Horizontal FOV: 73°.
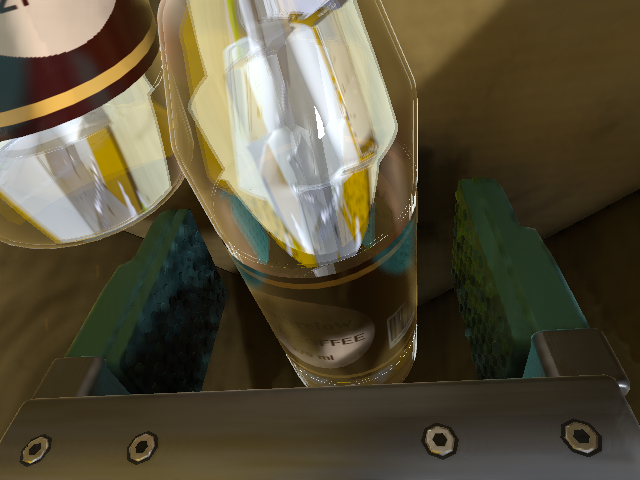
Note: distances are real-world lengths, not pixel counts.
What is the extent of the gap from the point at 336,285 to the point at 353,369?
50mm

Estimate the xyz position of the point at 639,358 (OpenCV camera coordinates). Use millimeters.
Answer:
(93, 34, 125)

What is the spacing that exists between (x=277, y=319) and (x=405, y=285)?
0.04 metres

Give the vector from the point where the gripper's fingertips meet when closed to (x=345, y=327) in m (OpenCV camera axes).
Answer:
(0.004, 0.022, -0.017)

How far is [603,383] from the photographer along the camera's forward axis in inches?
2.36

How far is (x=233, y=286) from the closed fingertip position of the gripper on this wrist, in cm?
6.7

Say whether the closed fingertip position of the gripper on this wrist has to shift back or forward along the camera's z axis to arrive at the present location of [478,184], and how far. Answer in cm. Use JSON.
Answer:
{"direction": "back", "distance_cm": 2.2}

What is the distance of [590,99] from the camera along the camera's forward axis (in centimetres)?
11.8

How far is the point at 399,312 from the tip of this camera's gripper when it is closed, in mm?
30

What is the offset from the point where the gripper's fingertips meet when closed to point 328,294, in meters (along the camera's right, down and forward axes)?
(0.000, 0.012, -0.030)

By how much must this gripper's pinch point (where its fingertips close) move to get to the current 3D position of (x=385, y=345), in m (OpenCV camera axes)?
(0.018, 0.031, 0.001)

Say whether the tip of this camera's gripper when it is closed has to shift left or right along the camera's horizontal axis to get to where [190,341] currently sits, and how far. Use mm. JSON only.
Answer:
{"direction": "left", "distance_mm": 38}

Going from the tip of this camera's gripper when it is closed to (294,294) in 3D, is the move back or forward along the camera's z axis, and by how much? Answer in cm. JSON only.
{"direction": "back", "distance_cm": 2.9}

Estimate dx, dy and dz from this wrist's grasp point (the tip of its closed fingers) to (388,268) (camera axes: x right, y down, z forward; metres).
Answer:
(0.014, 0.006, -0.028)

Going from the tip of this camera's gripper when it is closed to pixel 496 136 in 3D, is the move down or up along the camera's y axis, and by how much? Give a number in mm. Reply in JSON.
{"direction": "up", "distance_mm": 32}

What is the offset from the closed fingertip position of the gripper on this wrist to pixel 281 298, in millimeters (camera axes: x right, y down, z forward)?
(-12, 13, -25)

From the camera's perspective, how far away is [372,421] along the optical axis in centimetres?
6.1

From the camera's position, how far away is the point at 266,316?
0.420ft

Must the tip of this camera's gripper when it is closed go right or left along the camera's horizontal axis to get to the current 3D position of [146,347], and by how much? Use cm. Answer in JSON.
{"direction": "left", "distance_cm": 4.1}
